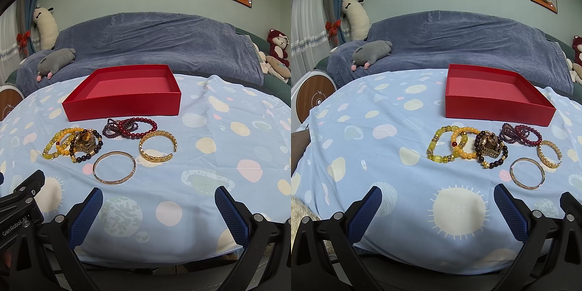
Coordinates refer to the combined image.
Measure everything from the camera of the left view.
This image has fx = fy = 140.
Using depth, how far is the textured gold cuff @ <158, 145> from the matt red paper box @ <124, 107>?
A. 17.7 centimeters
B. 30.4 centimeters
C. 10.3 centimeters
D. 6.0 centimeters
C
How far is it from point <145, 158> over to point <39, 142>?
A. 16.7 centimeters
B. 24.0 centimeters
B
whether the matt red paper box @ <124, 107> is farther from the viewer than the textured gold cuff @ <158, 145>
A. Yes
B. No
A
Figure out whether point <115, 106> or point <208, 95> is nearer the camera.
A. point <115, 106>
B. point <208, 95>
A
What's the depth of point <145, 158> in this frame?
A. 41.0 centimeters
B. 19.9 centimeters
B
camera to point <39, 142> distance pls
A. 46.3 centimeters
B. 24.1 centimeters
B
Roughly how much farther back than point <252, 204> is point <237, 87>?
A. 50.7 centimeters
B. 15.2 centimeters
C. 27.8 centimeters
C
